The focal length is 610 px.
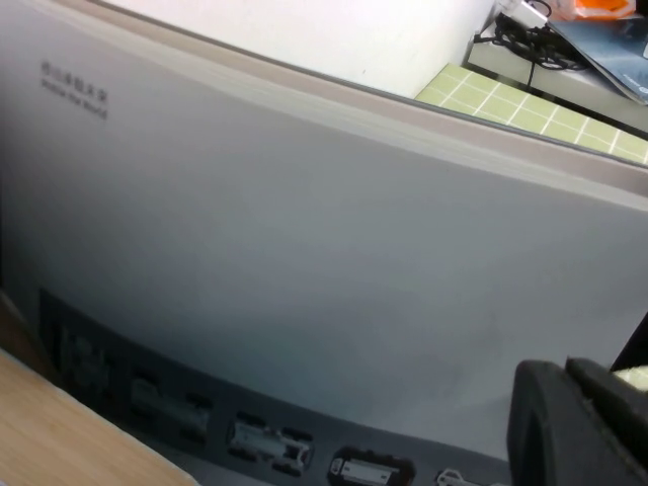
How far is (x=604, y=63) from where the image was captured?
0.90m

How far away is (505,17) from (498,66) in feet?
0.33

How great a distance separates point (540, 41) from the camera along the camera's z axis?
95.0cm

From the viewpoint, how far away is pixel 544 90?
3.019 feet

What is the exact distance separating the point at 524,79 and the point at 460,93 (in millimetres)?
140

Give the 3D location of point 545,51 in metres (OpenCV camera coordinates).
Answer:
(0.330, -0.299, 0.937)

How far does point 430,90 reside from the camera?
84.6cm

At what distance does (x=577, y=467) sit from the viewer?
0.08 m

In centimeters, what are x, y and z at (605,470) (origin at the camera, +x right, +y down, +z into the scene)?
(3.5, 2.8, 7.7)

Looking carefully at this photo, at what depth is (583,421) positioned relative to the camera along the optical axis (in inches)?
3.51

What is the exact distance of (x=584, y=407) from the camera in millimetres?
93

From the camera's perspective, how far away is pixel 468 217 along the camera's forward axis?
0.539 ft

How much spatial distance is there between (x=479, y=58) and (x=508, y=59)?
0.04 metres

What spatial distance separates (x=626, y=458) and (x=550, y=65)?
3.054 feet

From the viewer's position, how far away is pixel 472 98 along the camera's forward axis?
2.779 ft

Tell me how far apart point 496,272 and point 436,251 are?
1.7 centimetres

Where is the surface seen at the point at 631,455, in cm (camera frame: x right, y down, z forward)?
(4.1, 2.8, 8.3)

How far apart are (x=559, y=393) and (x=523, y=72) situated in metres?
0.91
